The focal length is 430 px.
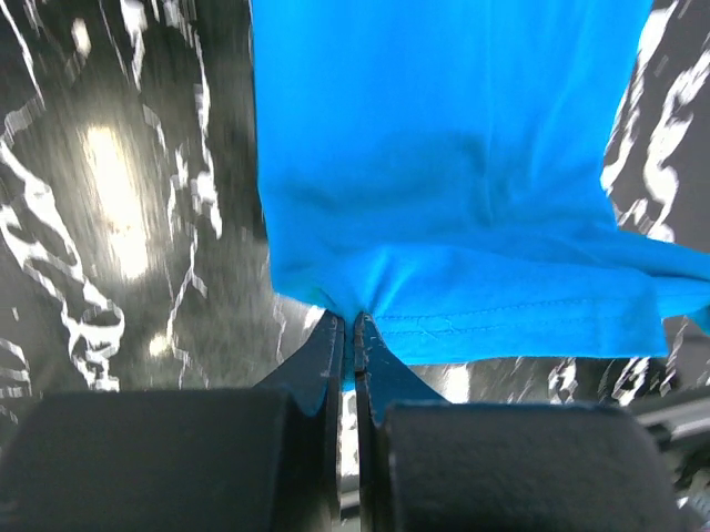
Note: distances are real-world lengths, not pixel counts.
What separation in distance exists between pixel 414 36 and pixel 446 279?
0.380ft

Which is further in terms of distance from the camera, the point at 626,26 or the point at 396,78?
the point at 626,26

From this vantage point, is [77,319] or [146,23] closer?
[146,23]

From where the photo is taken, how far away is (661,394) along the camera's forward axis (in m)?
0.342

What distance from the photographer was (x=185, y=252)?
20.4cm

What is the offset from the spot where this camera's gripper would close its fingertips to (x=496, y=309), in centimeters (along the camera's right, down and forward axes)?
(5.3, -0.5, 0.8)

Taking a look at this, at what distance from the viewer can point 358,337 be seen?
123 millimetres

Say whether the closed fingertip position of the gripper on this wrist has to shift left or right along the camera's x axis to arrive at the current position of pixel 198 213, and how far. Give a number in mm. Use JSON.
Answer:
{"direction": "left", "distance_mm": 71}

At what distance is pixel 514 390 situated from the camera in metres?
0.296

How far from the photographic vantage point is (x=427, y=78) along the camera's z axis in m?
0.199

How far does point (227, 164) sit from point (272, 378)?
0.132 meters

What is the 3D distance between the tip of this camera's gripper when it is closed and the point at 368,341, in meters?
0.033

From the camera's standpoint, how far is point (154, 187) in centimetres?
19.0

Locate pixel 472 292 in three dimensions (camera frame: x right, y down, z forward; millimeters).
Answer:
(41, 8, 152)

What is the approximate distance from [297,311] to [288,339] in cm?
1.7

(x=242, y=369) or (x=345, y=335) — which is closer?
(x=345, y=335)

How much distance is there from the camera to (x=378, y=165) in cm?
20.6

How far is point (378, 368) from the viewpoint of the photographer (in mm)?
96

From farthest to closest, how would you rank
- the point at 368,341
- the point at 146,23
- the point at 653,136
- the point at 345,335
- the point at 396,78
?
the point at 653,136 > the point at 396,78 > the point at 146,23 > the point at 345,335 > the point at 368,341

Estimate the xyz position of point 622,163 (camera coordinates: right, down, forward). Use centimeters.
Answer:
(15.6, -6.2, 25.1)

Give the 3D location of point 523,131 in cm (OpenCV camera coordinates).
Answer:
(8.5, -7.1, 22.0)

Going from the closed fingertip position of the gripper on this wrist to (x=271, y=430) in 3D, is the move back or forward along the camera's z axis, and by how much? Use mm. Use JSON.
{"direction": "back", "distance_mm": 107}

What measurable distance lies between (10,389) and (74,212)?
9.6 cm

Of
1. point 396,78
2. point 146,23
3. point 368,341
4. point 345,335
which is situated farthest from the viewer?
point 396,78

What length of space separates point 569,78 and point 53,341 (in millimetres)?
285

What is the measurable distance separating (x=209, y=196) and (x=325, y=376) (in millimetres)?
135

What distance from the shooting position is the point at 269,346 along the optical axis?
0.234 meters
